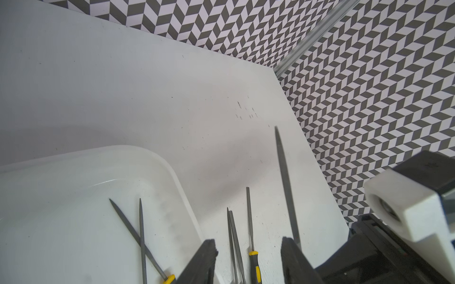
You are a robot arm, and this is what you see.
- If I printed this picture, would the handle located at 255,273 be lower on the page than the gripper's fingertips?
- Yes.
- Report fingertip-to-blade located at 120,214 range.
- Around 0.187 metres to the blade located at 120,214.
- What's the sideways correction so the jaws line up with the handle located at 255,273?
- Estimate: 0.007 metres to the right.
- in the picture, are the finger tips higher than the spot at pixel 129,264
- Yes.
